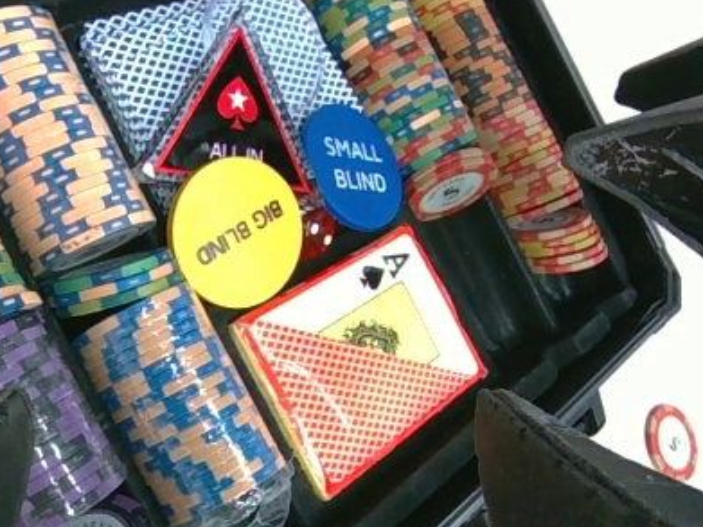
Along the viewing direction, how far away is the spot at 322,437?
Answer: The camera is 9.9 in from the spot at 322,437.
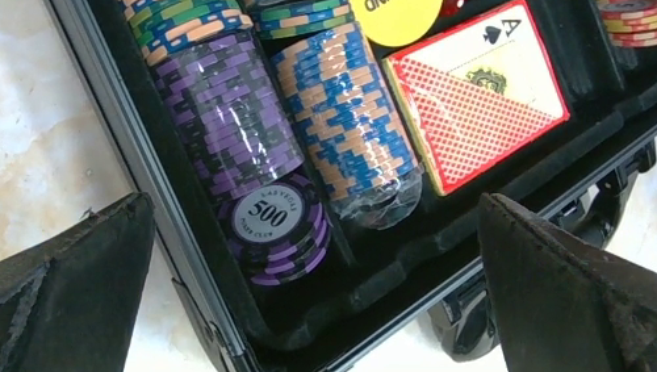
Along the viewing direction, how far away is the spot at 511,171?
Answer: The camera is 10.5 in from the spot at 511,171.
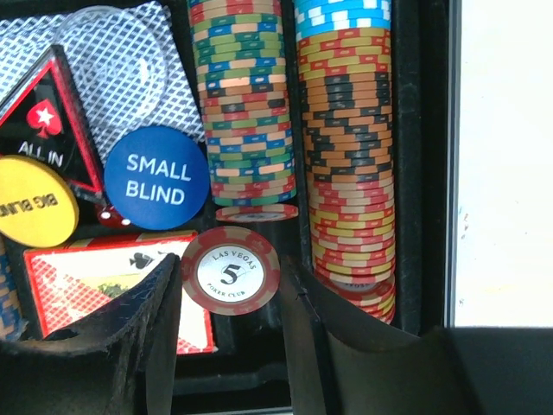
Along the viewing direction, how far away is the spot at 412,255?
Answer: The camera is 7.2 in from the spot at 412,255.
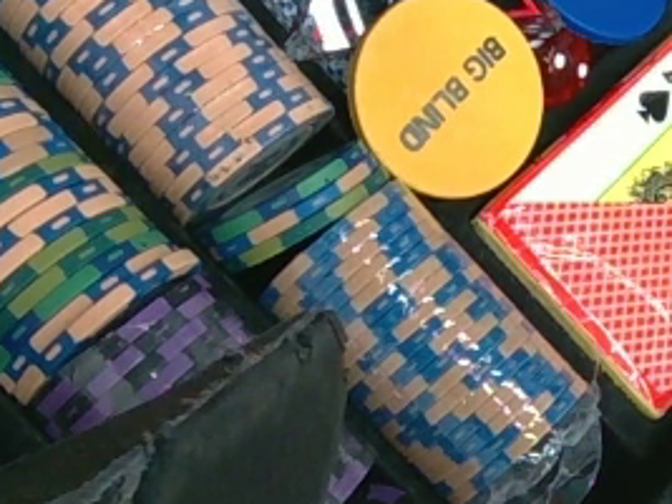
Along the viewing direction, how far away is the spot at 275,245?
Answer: The camera is 8.9 in from the spot at 275,245.
